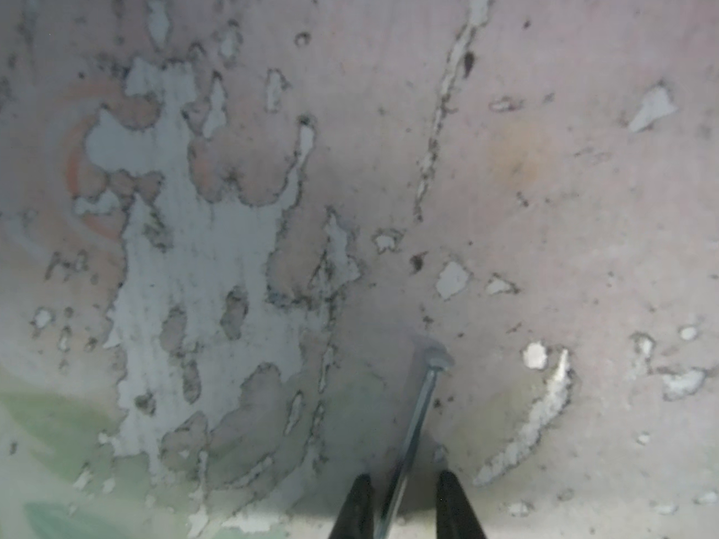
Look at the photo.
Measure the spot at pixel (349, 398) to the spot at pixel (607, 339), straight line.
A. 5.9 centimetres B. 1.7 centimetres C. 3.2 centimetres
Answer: A.
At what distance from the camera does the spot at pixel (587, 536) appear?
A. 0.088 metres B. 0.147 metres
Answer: A.
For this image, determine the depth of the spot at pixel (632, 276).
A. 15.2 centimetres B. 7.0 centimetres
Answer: B.
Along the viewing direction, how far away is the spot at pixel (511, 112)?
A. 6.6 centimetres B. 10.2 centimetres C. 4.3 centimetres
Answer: A.
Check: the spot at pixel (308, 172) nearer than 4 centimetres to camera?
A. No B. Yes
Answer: A.
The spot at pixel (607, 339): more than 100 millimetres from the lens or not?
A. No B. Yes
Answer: A.
